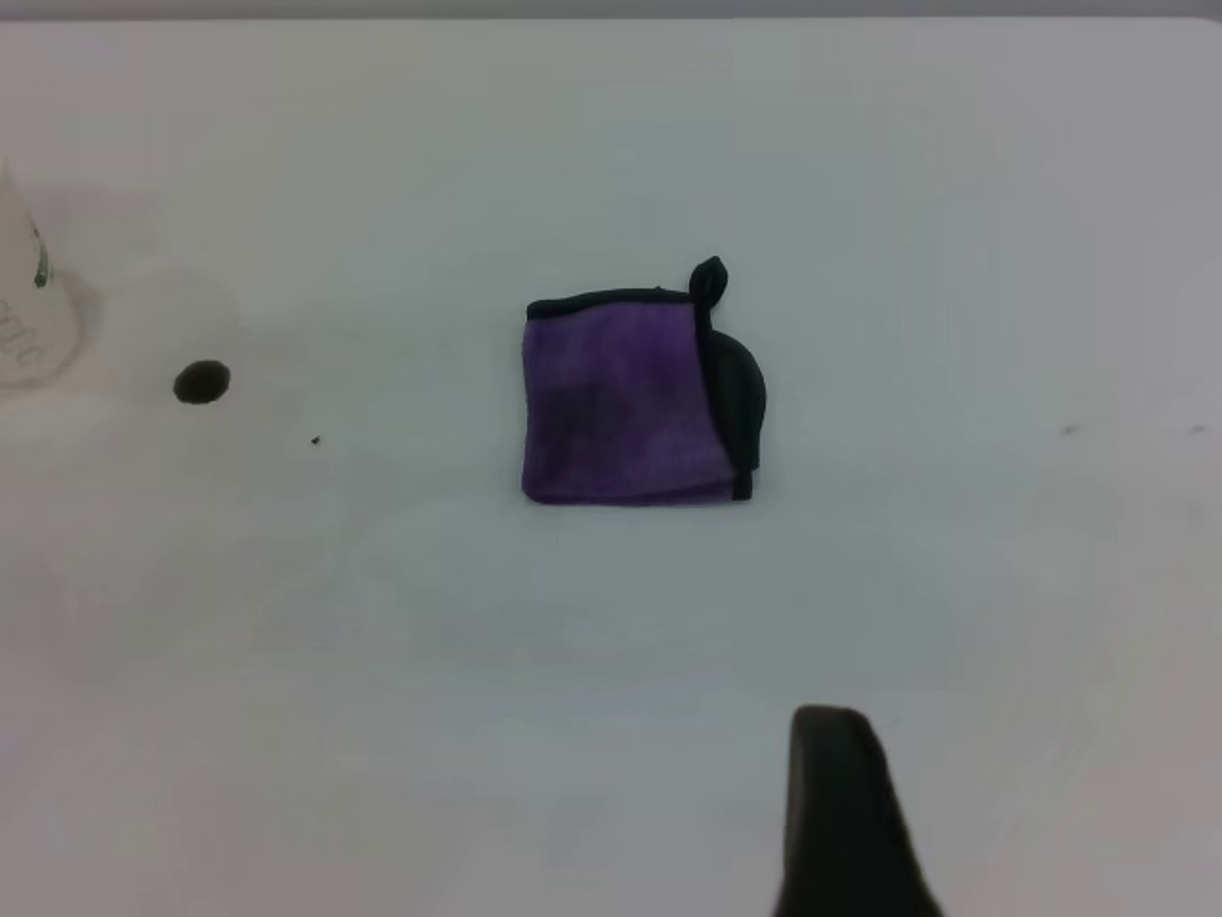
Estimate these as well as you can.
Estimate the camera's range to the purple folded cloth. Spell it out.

fifty-eight centimetres

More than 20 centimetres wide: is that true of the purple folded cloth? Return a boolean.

false

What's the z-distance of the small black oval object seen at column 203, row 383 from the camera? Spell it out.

sixty-one centimetres

